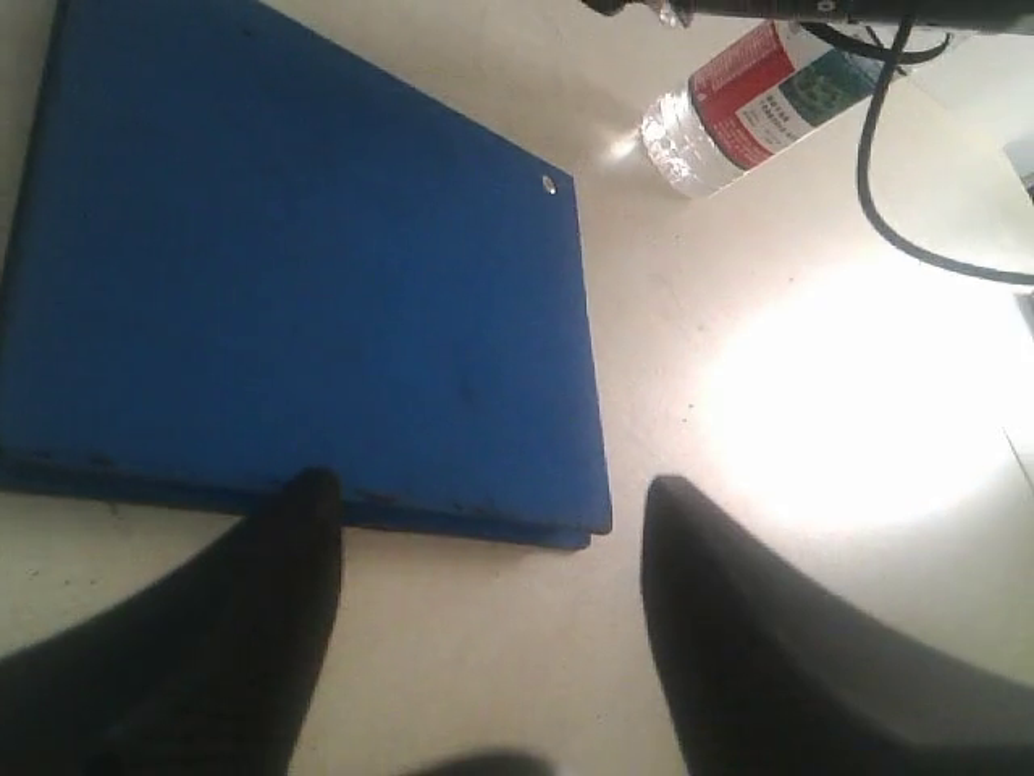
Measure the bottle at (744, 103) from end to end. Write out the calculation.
Actual size: about 10.6 cm
Endpoints: (652, 162), (832, 48)
Size in the image = sqrt((832 - 652)^2 + (162 - 48)^2) = 213 px
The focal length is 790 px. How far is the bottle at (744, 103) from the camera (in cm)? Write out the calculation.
Depth = focal length * actual size / size in the image = 790 * 10.6 / 213 = 39.3 cm
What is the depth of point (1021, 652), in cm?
52.3
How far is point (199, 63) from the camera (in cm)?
22.7
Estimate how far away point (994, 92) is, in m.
1.219
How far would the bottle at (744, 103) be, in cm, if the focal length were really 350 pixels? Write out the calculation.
Depth = focal length * actual size / size in the image = 350 * 10.6 / 213 = 17.4 cm
